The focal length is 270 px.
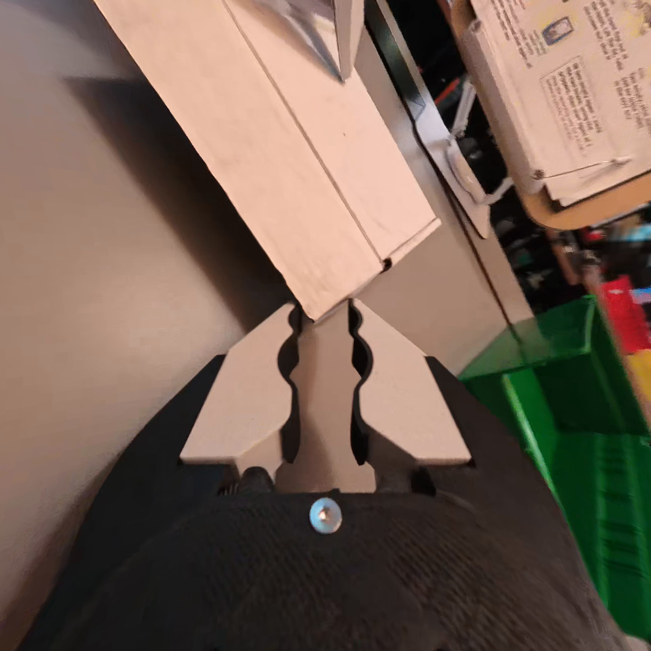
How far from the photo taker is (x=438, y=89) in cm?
153.3

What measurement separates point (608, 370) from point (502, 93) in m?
0.386

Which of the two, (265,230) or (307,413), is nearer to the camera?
(265,230)

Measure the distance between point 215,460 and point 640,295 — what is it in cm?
237.3

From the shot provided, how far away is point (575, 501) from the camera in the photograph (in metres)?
0.304

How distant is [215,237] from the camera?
145 millimetres

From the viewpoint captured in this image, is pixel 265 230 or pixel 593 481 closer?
pixel 265 230

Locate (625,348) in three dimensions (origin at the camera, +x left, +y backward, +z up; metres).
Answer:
(-1.507, -1.372, -0.117)

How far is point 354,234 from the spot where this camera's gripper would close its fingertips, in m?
0.038

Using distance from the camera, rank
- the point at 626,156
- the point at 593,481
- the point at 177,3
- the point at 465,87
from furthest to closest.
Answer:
1. the point at 465,87
2. the point at 593,481
3. the point at 626,156
4. the point at 177,3

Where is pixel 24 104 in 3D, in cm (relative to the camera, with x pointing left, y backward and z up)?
(11.9, -10.8, 8.7)

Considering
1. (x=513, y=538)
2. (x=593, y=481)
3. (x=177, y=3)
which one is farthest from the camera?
(x=593, y=481)

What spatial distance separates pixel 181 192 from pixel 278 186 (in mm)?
56

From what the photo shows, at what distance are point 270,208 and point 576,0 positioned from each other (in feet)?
1.534

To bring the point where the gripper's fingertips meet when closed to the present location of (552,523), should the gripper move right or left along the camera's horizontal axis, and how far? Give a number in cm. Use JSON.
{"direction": "right", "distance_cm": 4.3}

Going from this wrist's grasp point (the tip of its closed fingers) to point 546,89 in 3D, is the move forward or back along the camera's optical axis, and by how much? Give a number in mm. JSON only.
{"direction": "forward", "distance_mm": 164}

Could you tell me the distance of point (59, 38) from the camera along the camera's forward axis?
0.123 metres

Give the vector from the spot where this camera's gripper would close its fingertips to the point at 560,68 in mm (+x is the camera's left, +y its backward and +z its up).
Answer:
(-268, -158, 278)

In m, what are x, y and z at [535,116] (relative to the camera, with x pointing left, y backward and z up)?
(-0.248, -0.322, 0.246)

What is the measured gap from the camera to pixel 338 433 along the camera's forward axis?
161mm

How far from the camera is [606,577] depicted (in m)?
0.230

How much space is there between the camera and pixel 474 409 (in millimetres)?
75

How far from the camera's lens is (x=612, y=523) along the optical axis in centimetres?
27.1

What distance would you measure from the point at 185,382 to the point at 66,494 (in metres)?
0.047

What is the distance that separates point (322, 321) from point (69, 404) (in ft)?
0.406

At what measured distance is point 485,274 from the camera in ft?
1.403

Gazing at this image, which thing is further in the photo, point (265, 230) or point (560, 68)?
point (560, 68)
